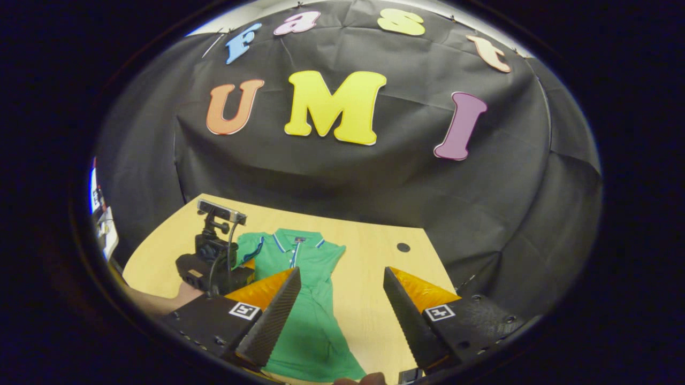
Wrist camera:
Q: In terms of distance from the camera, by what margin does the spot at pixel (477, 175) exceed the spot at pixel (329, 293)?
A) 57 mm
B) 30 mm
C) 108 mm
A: C) 108 mm
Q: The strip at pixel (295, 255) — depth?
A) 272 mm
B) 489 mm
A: B) 489 mm
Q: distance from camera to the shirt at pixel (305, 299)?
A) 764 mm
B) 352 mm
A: B) 352 mm
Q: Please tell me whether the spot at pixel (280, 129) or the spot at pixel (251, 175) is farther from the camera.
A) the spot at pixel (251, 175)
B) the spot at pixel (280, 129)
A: A) the spot at pixel (251, 175)
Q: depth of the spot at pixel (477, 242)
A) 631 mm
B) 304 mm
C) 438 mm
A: A) 631 mm
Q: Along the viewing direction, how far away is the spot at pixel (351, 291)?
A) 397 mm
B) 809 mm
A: A) 397 mm
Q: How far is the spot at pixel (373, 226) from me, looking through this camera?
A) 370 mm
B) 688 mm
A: B) 688 mm
